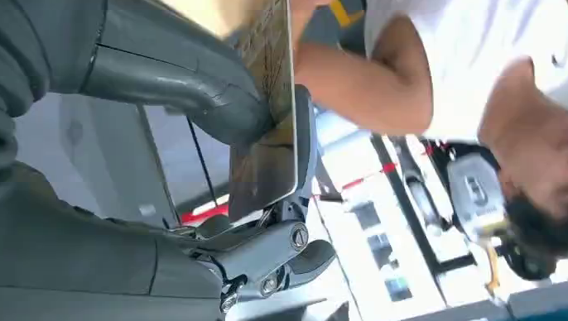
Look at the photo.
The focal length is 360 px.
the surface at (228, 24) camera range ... 572 millimetres
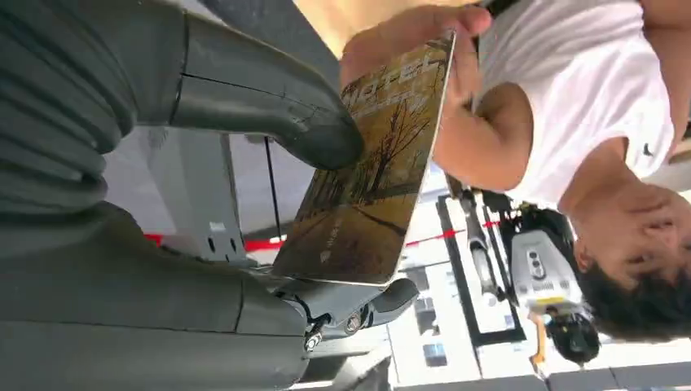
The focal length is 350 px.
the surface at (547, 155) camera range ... 633 millimetres
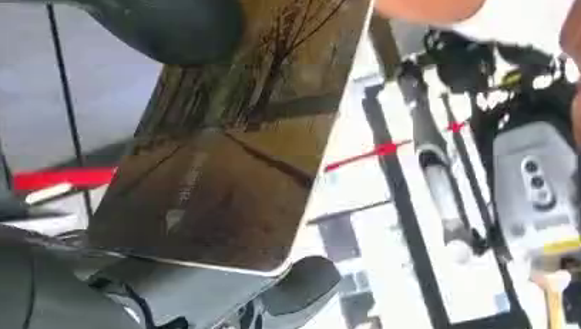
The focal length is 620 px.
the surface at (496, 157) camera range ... 1684 millimetres
